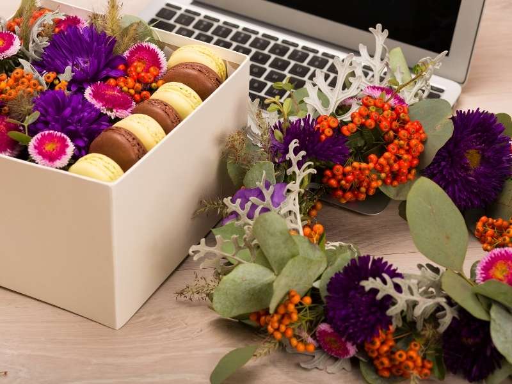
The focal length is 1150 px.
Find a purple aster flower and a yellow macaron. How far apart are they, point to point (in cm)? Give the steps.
Purple aster flower: pixel (82, 56), depth ≈ 92.3 cm
Yellow macaron: pixel (198, 57), depth ≈ 93.5 cm
Gap in the image plane ≈ 9.3 cm
Depth gap = 93.5 - 92.3 = 1.2 cm
Straight-line distance = sqrt(gap in the image plane^2 + depth gap^2) = sqrt(9.3^2 + 1.2^2) = 9.4 cm
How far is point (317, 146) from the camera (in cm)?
90.3
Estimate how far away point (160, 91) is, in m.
0.910
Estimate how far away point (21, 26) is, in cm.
94.1
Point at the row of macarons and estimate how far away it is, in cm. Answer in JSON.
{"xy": [155, 114], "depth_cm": 88.6}
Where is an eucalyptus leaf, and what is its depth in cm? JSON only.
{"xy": [436, 224], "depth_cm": 81.7}
